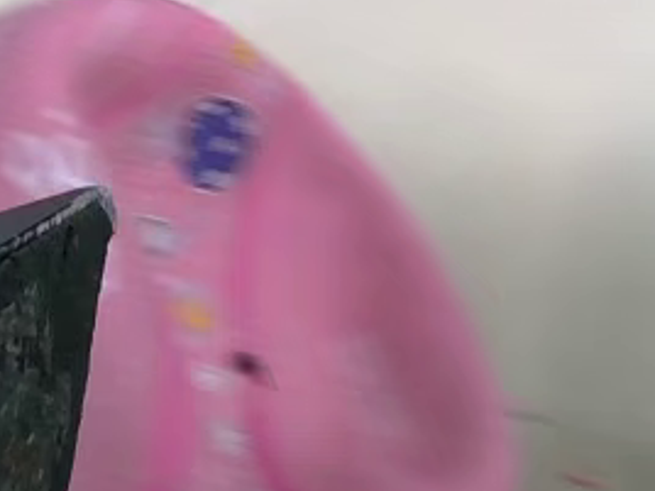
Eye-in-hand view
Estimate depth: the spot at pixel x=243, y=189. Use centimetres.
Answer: Approximately 22.1 cm.
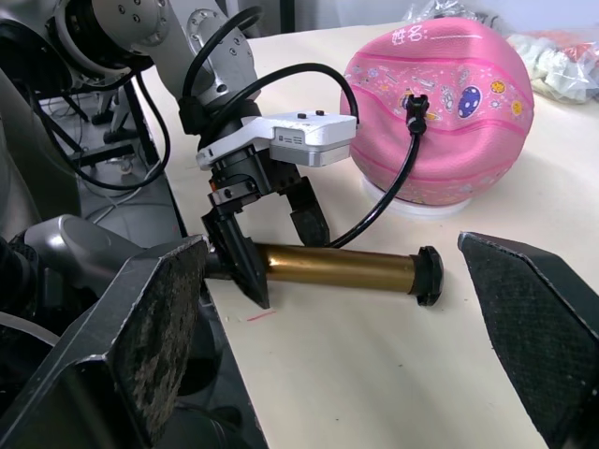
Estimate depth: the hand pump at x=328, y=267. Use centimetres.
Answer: Approximately 25.6 cm.
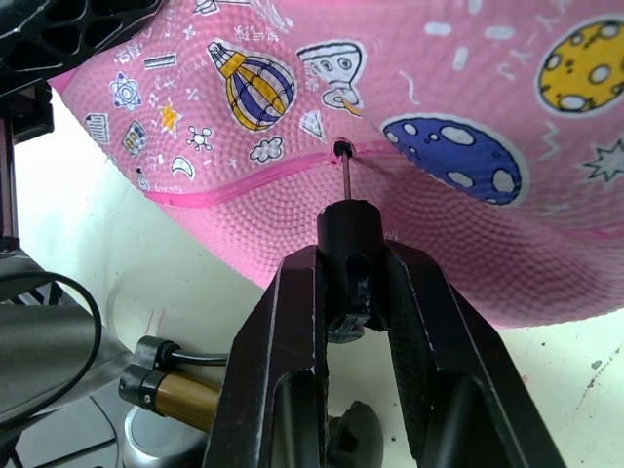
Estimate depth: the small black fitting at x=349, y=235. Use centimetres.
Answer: Approximately 9.1 cm.
